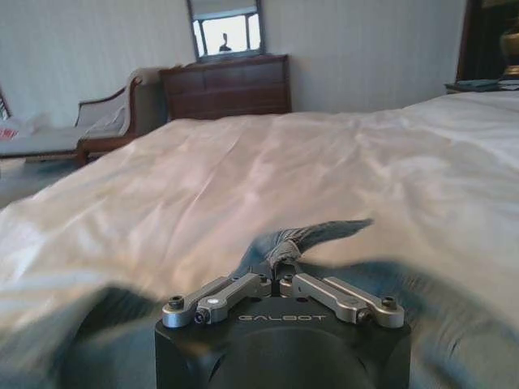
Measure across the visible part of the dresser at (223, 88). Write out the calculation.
Physical span: about 112.6 cm
Opposite edges: (165, 93), (288, 83)
Span in the image = sqrt((288 - 165)^2 + (93 - 83)^2) = 123 px
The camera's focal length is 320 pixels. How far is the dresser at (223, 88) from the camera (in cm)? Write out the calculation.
Distance = focal length * physical span / span in the image = 320 * 112.6 / 123 = 292.9 cm
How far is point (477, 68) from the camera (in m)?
2.817
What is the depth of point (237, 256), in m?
0.448
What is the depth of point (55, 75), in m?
3.458
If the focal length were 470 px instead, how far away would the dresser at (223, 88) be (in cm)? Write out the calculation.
Distance = focal length * physical span / span in the image = 470 * 112.6 / 123 = 430.3 cm
